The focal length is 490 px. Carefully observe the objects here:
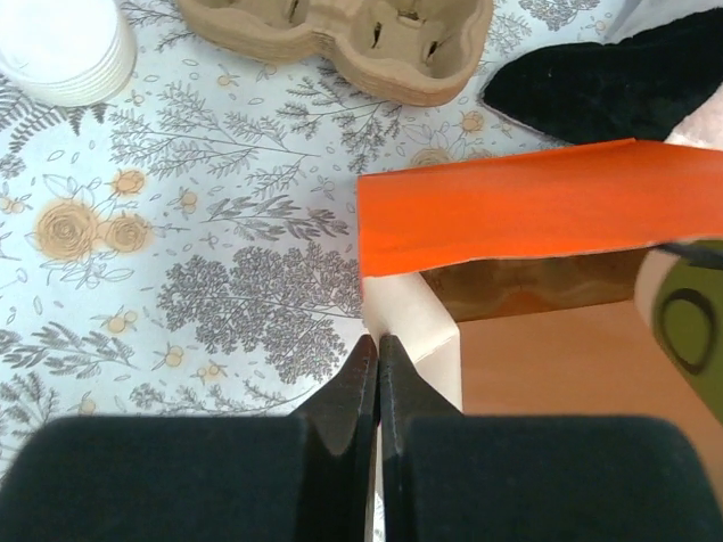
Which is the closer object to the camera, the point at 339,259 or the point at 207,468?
the point at 207,468

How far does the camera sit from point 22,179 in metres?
0.370

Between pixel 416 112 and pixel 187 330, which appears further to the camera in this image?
pixel 416 112

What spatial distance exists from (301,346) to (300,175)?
133 mm

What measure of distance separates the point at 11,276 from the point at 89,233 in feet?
0.196

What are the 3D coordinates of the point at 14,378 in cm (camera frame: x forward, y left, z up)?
(35.6, 24.5, -7.6)

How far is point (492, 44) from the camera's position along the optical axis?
415mm

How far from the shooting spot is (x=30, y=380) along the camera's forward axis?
357mm

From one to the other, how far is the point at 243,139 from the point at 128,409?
21.8cm

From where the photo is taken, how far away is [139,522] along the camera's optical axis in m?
0.030

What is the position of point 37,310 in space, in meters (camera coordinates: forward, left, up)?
(0.362, 0.232, -0.028)

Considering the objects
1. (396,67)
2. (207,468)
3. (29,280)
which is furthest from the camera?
(29,280)

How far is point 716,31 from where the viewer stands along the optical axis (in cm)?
30.5

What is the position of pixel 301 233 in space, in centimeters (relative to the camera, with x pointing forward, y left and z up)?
(38.4, 4.6, 2.9)

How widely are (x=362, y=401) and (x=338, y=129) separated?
1.095 ft

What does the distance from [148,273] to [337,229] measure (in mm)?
144

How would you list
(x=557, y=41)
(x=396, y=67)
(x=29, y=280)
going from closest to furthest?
(x=396, y=67), (x=29, y=280), (x=557, y=41)

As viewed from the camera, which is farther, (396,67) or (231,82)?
(231,82)

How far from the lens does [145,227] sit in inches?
14.73

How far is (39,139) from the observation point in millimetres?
374

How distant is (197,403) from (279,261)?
12.1cm

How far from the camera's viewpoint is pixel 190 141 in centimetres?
38.4

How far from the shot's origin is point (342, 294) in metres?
0.382
